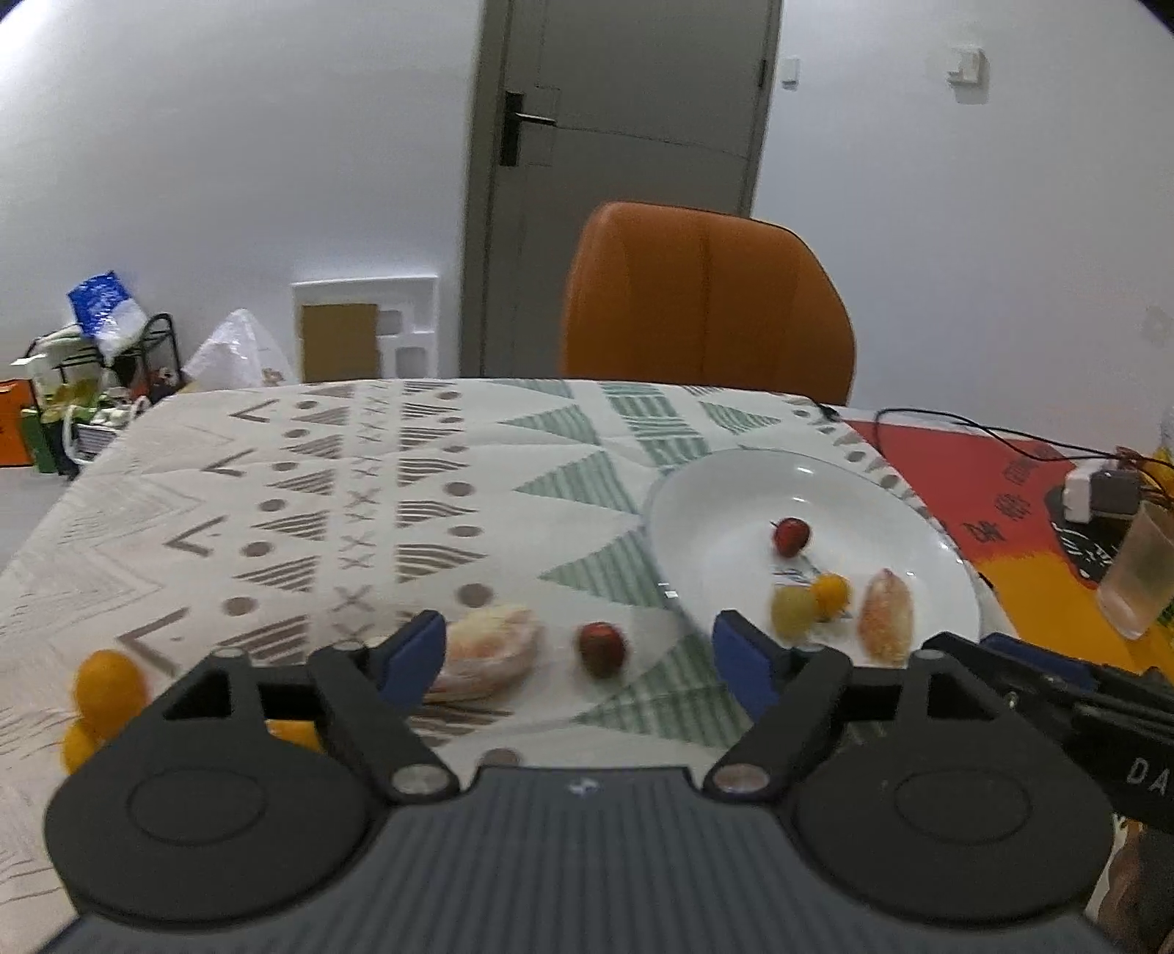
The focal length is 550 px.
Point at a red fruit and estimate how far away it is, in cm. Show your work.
Position in the image: (602, 650)
Endpoints: (580, 656), (625, 641)
Size in the image = sqrt((625 - 580)^2 + (656 - 641)^2) = 47 px
Real size: about 2.1 cm
Depth = focal length * real size / size in the image = 550 * 2.1 / 47 = 24.6 cm
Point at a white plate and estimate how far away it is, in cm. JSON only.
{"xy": [705, 514], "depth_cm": 32.4}
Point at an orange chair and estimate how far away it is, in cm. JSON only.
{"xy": [705, 301], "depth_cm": 76.0}
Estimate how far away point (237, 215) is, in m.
1.263
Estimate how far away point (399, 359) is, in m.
1.610
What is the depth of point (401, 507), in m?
0.324
